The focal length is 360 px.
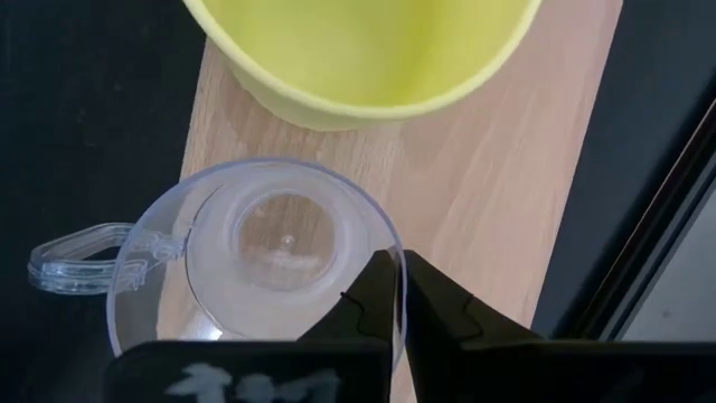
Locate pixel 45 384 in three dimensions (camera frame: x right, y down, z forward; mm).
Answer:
(-167, 97, 190)

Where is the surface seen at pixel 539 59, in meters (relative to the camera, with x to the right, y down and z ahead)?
(0.094, -0.074, 0.187)

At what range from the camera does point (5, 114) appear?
0.557 ft

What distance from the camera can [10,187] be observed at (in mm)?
175

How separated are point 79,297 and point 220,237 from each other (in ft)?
0.325

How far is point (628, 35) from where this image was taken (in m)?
0.251

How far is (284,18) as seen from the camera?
15.2 cm

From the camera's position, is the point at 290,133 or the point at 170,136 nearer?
the point at 290,133

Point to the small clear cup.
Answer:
(258, 263)

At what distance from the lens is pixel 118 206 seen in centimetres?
18.7

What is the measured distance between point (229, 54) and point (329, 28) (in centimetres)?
10.1

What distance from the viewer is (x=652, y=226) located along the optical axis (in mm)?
267

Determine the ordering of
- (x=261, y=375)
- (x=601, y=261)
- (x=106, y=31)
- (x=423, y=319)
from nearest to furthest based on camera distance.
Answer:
(x=261, y=375), (x=423, y=319), (x=106, y=31), (x=601, y=261)

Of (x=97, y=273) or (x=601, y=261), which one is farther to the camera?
(x=601, y=261)

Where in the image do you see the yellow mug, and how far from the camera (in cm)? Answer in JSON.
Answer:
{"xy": [358, 50], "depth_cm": 16.2}

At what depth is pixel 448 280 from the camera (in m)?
0.083

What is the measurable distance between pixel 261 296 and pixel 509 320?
122 millimetres

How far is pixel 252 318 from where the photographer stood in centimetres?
15.6

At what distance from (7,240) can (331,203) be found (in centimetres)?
16.4
